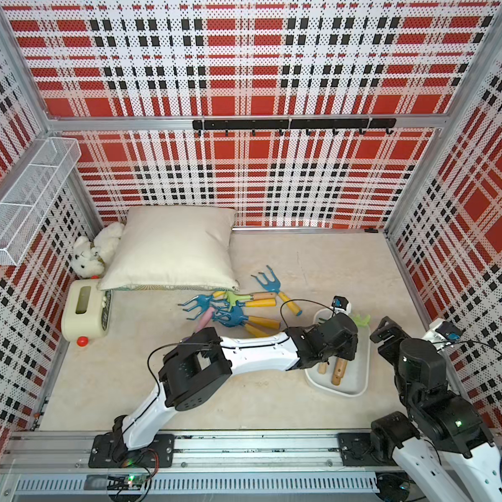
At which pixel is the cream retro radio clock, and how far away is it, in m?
(86, 309), 0.899 m
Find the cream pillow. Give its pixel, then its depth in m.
(173, 247), 1.020 m
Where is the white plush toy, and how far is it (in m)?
(89, 255), 1.053 m
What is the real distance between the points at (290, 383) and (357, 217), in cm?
72.9
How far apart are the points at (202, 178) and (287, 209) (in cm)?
36.9
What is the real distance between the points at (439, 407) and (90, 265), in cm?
102.7
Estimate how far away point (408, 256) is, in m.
1.169
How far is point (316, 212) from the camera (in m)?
1.249
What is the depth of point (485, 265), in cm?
81.3
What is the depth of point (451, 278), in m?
0.943
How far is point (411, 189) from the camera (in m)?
1.092
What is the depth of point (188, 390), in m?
0.505
